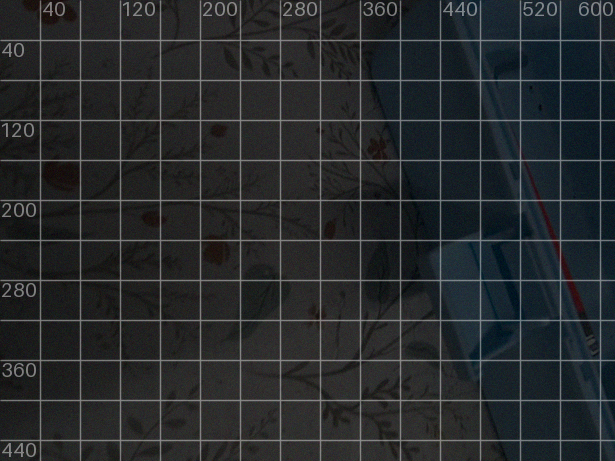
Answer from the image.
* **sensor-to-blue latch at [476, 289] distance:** 18.7 centimetres
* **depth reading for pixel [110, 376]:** 17.8 centimetres
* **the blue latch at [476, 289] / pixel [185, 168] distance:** 12.3 centimetres
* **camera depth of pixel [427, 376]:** 23.3 centimetres
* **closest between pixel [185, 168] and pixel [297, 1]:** Pixel [185, 168]
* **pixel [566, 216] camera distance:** 30.1 centimetres
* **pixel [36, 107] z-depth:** 18.7 centimetres
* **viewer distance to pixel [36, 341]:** 17.2 centimetres
